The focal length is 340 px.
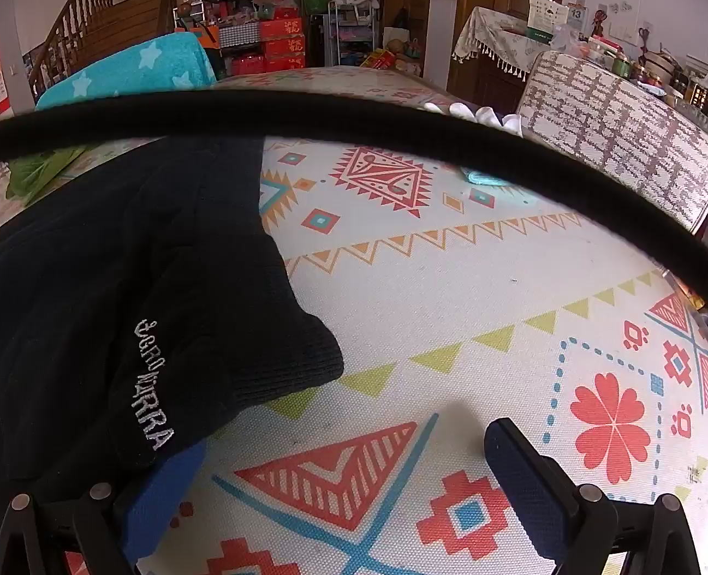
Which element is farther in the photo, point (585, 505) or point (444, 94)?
point (444, 94)

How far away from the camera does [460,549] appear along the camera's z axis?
83 mm

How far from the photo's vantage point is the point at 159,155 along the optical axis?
0.751 feet

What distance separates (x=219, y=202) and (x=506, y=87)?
1.546 meters

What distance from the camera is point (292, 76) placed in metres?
0.482

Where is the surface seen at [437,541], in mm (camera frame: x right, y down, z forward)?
(29, 84, 86)

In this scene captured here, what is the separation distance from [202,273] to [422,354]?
0.321ft

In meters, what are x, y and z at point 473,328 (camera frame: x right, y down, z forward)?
(0.054, 0.018, 0.146)

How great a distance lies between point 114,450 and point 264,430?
0.057 m

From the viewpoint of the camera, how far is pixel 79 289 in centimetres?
13.5

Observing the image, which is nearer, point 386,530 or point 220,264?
point 386,530

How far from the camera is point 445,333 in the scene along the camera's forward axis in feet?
0.471

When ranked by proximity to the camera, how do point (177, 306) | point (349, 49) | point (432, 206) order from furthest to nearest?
point (349, 49) → point (432, 206) → point (177, 306)

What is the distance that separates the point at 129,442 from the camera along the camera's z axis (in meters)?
0.071

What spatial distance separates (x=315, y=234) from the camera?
0.186 m

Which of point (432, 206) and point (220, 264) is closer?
point (220, 264)

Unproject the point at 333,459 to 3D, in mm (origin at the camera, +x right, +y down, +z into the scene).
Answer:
(-7, 60, 106)

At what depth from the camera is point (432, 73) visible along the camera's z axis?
253.2 cm

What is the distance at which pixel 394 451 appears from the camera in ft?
0.357

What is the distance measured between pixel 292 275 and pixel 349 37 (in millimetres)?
4001

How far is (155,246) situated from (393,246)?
123 mm

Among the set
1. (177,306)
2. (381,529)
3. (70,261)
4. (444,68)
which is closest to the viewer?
(381,529)

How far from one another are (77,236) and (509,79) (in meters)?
1.604
